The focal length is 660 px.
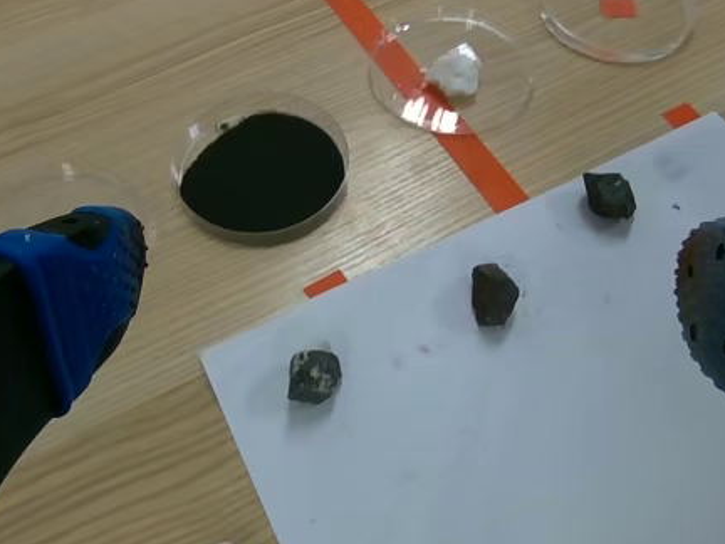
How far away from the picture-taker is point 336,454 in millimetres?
270

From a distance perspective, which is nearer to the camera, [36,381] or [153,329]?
[36,381]

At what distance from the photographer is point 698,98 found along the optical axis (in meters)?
0.367

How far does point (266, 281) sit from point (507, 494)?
137mm

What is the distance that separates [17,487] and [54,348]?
0.208 m

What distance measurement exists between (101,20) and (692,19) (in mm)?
358

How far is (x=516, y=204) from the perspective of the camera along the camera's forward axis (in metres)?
0.330

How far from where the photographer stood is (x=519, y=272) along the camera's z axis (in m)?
0.311

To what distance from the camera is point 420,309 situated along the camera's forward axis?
301mm

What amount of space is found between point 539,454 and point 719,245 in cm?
18.9

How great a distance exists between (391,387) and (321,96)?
169 millimetres

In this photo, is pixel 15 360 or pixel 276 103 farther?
pixel 276 103

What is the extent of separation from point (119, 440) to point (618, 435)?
8.03 inches

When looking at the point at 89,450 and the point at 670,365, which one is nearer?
the point at 89,450

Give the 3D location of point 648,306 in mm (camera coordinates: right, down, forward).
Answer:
(129, 15, 304)

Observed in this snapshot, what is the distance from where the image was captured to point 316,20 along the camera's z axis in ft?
1.277

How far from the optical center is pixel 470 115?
14.04 inches

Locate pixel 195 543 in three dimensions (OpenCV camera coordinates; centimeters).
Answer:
(-6.4, 10.3, 25.3)

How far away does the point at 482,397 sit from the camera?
0.283 meters

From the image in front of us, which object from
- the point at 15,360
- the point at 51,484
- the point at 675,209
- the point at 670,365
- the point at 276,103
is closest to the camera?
the point at 15,360

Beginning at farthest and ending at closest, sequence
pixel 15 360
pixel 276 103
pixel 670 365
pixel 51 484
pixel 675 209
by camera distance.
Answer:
pixel 276 103
pixel 675 209
pixel 670 365
pixel 51 484
pixel 15 360

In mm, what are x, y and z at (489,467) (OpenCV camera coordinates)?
(50, 78, 270)

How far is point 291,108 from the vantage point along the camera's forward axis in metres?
0.356
